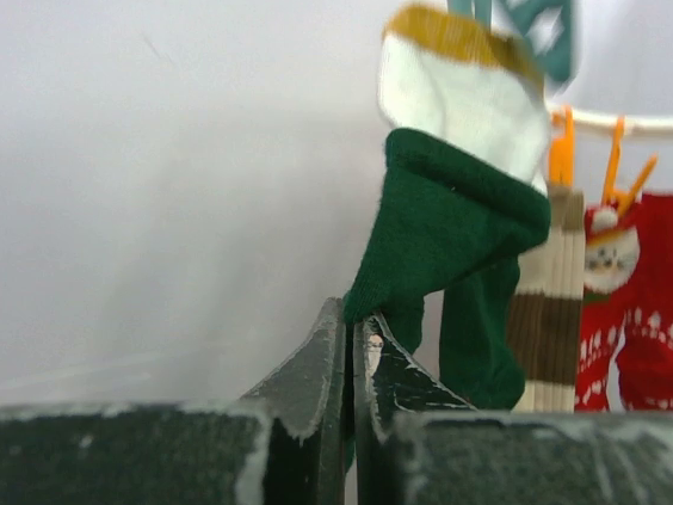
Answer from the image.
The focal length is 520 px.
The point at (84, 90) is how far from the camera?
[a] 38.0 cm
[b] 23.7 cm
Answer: b
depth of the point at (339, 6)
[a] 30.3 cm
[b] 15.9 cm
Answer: a
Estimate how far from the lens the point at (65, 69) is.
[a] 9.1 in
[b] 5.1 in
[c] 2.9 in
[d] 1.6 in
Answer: a
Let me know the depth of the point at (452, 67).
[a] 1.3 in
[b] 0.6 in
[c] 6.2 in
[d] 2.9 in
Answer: c
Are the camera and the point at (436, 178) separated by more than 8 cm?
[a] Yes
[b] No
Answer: a
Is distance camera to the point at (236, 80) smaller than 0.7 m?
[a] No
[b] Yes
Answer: b
